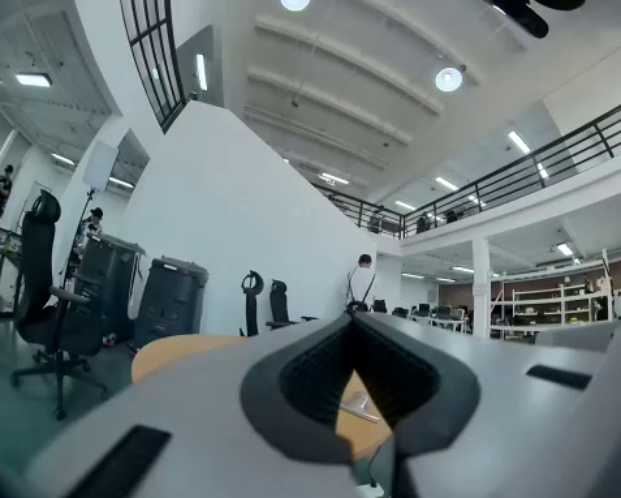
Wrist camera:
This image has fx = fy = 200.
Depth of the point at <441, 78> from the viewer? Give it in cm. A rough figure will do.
240 centimeters from the camera.
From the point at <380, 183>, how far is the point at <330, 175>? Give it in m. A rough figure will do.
I get 2.31 meters.
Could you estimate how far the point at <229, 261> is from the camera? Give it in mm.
2733 millimeters or so.
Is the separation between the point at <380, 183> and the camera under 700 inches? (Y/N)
Y
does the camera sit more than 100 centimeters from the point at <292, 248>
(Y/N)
Y
